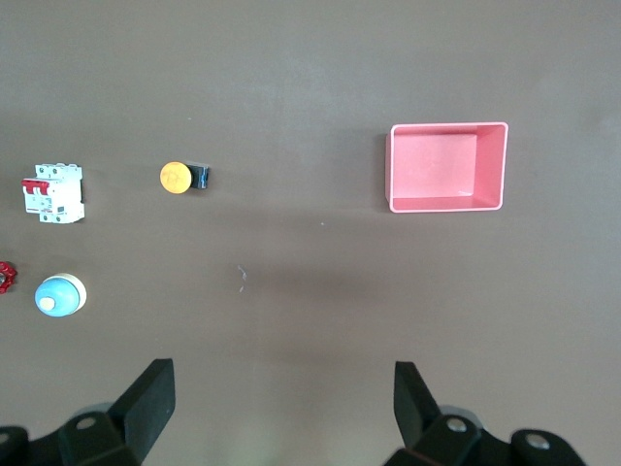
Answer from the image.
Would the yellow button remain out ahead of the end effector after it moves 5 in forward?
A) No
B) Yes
B
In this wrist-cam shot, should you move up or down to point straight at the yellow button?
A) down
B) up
B
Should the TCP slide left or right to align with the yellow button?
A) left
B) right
A
